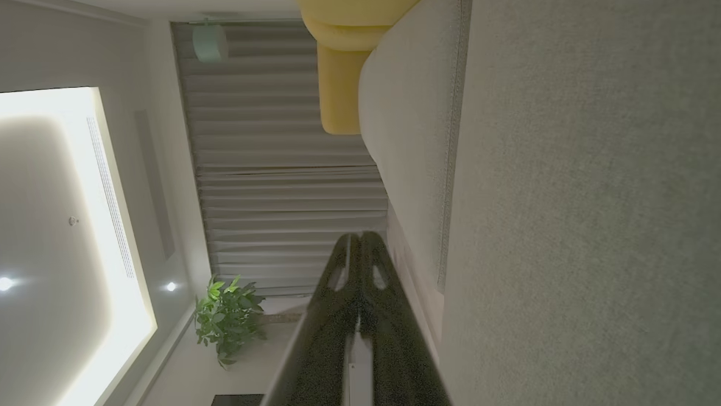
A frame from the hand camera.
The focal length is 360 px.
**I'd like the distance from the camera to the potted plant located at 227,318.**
Approximately 333 cm

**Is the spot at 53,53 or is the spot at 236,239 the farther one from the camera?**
The spot at 236,239

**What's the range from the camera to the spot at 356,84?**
Approximately 275 cm

